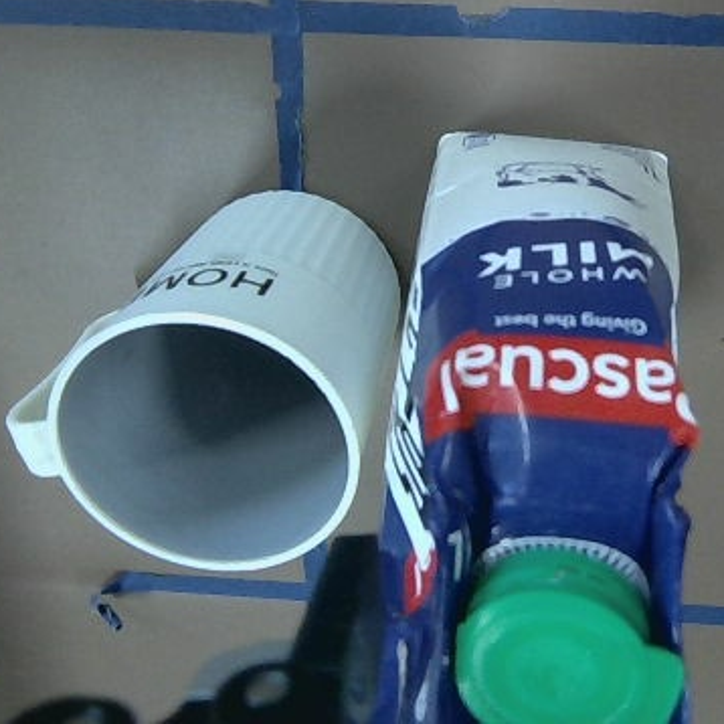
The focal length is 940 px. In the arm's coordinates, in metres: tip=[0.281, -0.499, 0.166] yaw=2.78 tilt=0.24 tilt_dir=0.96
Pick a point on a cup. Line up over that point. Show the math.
Cup: pixel (203, 419)
Where the gripper would land: (562, 577)
Error right in the picture ≈ -0.116 m
Error up in the picture ≈ -0.049 m, ignoring height (the point only appears above the landing spot because of the viewpoint)
Picture right, in the arm's axes = (cos(yaw), sin(yaw)) = (cos(2.78), sin(2.78)) = (-0.935, 0.354)
Picture up, in the arm's axes = (-sin(yaw), cos(yaw)) = (-0.354, -0.935)
Move = error right · picture right + error up · picture up = -0.116 · (-0.935, 0.354) + (-0.049) · (-0.354, -0.935) = (0.126, 0.005) m
New position = tip + move = (0.281, -0.499) + (0.126, 0.005) = (0.407, -0.494) m
Length of the move = √(0.126² + 0.005²) = 0.126 m
Already lined up (within 0.02 m)? 0.126 ≥ 0.02, so no
